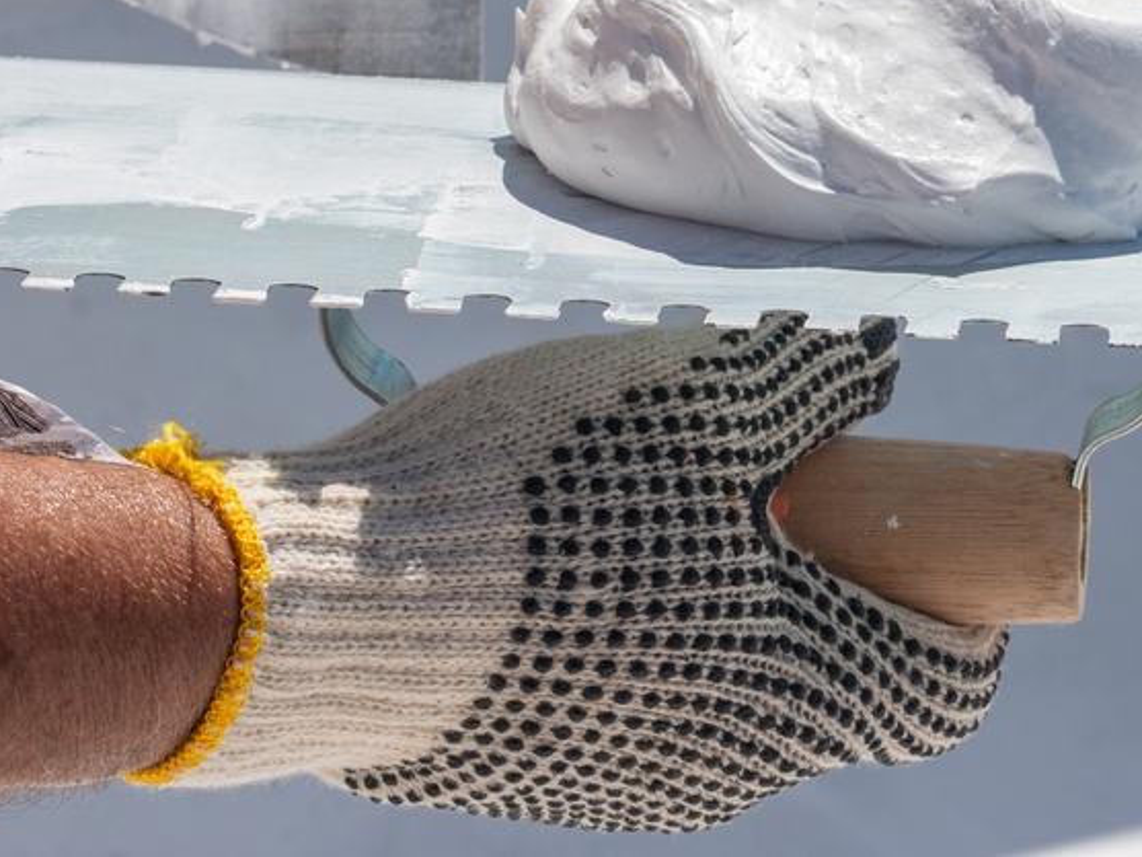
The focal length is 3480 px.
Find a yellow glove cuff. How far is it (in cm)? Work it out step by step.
Pixel: (251, 592)
Edge pixels: (185, 428), (214, 749)
Apparent span = √((214 - 185)² + (749 - 428)²) = 322 px
Actual span ≈ 6.7 cm
Depth = focal length · actual span / apparent span = 3480 · 6.7 / 322 = 72.4 cm
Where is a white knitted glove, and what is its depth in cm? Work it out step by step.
Pixel: (578, 592)
Edge pixels: (245, 617), (997, 629)
Apparent span = √((997 - 245)² + (629 - 617)²) = 752 px
Actual span ≈ 16.4 cm
Depth = focal length · actual span / apparent span = 3480 · 16.4 / 752 = 75.9 cm
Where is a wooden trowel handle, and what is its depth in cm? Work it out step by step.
Pixel: (943, 527)
Edge pixels: (779, 490), (1087, 555)
Apparent span = √((1087 - 779)² + (555 - 490)²) = 315 px
Actual span ≈ 7.1 cm
Depth = focal length · actual span / apparent span = 3480 · 7.1 / 315 = 78.4 cm
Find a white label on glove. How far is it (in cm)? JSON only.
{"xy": [7, 420], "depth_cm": 75.7}
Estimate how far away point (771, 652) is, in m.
0.764
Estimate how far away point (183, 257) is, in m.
0.754
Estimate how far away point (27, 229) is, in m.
0.771
